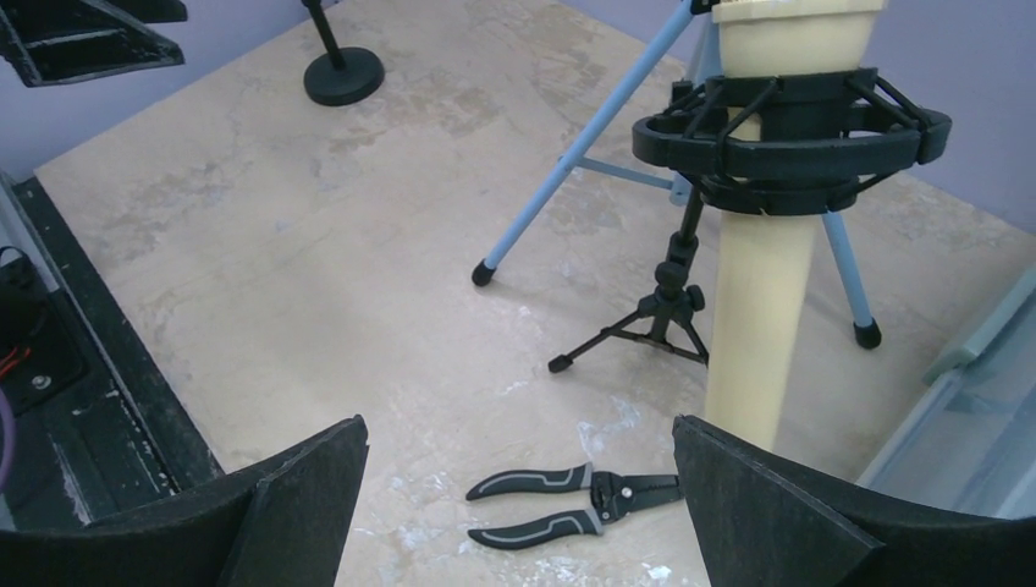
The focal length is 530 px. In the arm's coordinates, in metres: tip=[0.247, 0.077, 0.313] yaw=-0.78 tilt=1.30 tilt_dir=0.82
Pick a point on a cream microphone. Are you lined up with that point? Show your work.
Cream microphone: pixel (764, 318)
Going straight down, the gripper lands at: (555, 561)
Error right in the image ≈ 0.090 m
Error up in the image ≈ 0.053 m
Image right, in the arm's axes = (cos(yaw), sin(yaw)) = (cos(-0.78), sin(-0.78)) = (0.711, -0.703)
Image up, in the arm's axes = (-sin(yaw), cos(yaw)) = (0.703, 0.711)
Move = error right * image right + error up * image up = 0.090 * (0.711, -0.703) + 0.053 * (0.703, 0.711) = (0.101, -0.026) m
New position = tip + move = (0.247, 0.077) + (0.101, -0.026) = (0.348, 0.051) m
Distance to move = sqrt(0.101^2 + (-0.026)^2) = 0.104 m
Lined up (within 0.02 m)? 0.104 >= 0.02, so no
